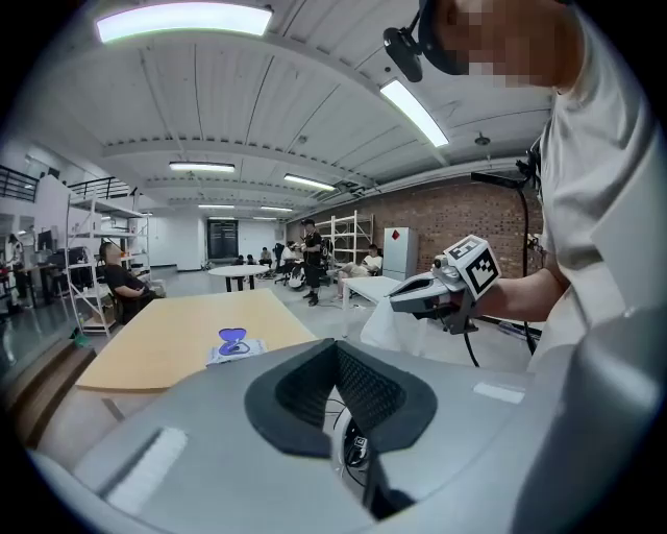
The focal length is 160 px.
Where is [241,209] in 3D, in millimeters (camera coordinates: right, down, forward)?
(-3262, -2000, 5090)

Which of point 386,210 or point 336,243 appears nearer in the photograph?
point 386,210

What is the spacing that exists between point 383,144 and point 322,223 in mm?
3168

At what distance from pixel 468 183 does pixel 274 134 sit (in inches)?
136.65

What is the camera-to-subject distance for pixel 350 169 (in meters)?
3.362

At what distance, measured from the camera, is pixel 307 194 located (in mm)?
4883

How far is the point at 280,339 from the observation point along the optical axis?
65.2 cm

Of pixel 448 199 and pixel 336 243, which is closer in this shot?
pixel 448 199

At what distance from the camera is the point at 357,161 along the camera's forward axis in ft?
9.631

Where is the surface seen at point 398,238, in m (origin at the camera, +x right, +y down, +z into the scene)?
(1.305, -0.504, 2.898)

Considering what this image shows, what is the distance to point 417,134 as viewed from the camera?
5.299ft

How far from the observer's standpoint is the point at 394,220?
363.5 cm

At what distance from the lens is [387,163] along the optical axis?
2914mm

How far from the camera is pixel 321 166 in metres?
3.023

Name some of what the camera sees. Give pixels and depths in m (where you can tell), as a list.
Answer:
- white wipe (392,330)
- pack (235,350): 0.478 m

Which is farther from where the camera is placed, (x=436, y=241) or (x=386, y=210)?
(x=386, y=210)

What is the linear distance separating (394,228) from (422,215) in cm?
79.7

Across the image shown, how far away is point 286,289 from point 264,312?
319.8cm
